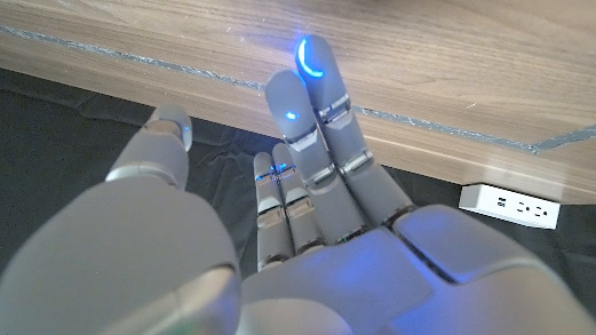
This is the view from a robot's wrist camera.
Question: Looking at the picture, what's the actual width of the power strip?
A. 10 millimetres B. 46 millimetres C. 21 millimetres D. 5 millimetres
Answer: B.

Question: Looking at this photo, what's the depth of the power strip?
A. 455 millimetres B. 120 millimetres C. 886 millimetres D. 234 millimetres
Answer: A.

